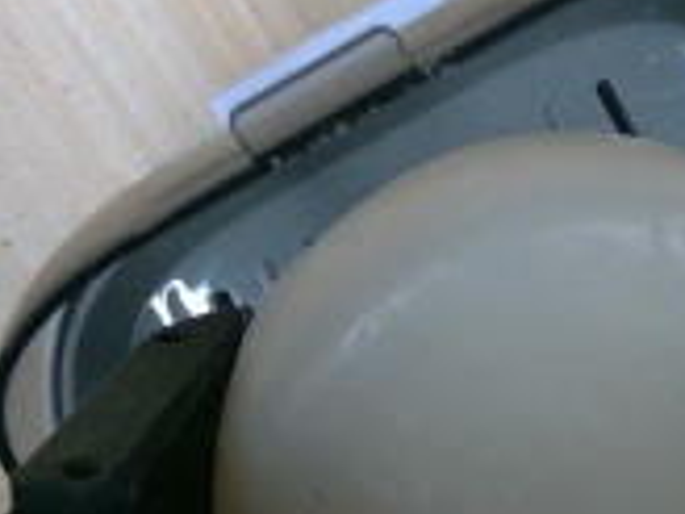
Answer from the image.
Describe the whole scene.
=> A large, smooth, cream-coloured object with a rounded outline fills much of the view, sitting over a grey tray-like container with a beige rim. A dark gripper finger reaches in from the lower left, next to the pale object. The container rests on a light, wood-like surface.
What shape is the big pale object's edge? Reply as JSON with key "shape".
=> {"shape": "curved"}
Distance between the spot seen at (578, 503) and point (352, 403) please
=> 2.0 cm
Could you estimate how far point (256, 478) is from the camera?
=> 7.6 cm
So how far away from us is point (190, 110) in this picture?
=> 16.5 cm
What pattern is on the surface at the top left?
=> It has faint streaks like wood grain.
